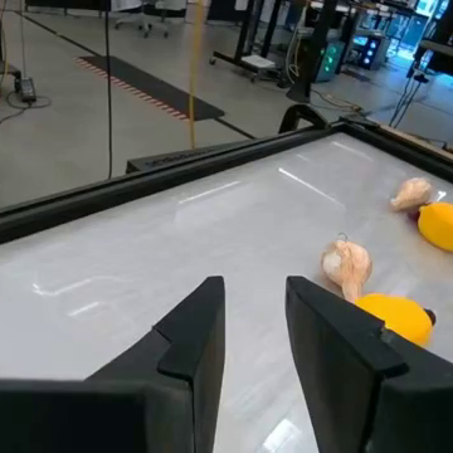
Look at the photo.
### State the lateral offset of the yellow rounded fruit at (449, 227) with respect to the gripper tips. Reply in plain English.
My estimate is 24.6 centimeters to the right.

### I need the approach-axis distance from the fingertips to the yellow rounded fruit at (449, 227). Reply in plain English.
32.8 centimeters.

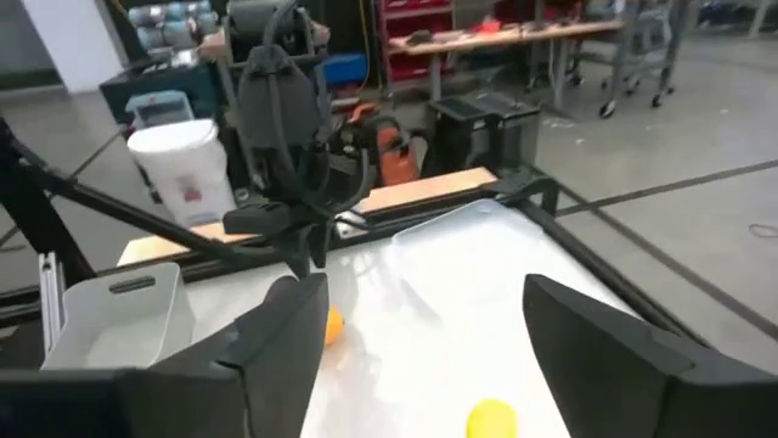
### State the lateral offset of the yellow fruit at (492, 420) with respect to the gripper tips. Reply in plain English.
My estimate is 8.0 centimeters to the right.

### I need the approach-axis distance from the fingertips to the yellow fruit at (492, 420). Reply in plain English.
16.9 centimeters.

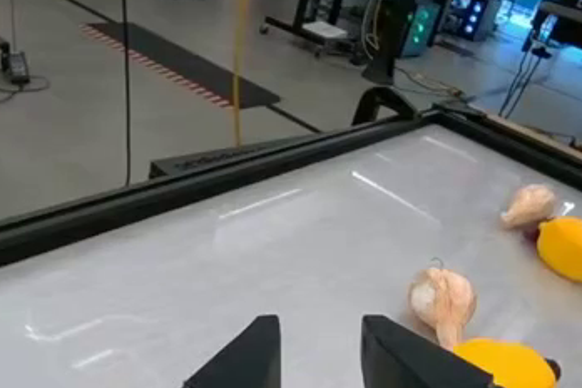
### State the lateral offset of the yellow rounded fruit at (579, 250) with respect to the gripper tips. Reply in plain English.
My estimate is 24.6 centimeters to the right.

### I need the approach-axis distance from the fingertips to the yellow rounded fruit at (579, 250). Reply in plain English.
32.8 centimeters.

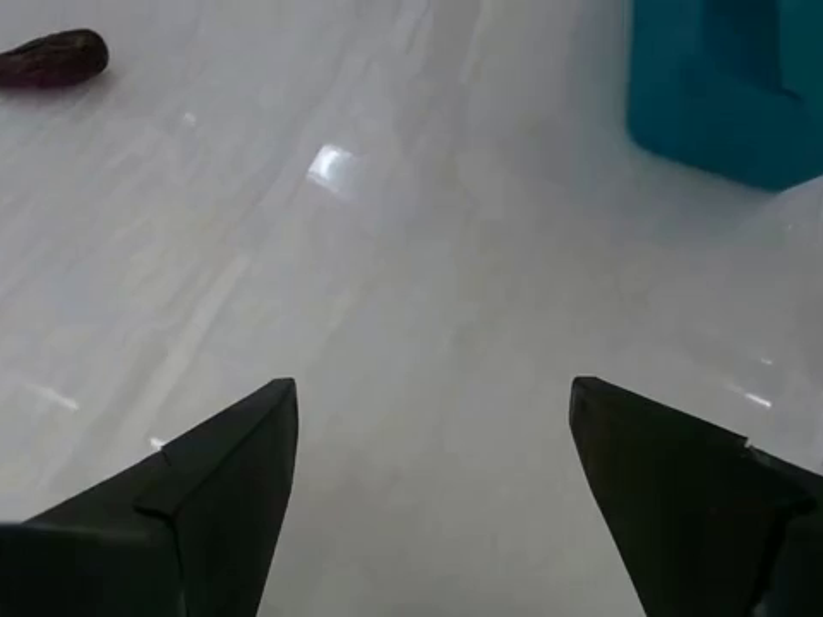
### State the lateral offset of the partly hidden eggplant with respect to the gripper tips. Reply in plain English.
My estimate is 15.1 centimeters to the left.

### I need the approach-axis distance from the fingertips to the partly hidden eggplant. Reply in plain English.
16.9 centimeters.

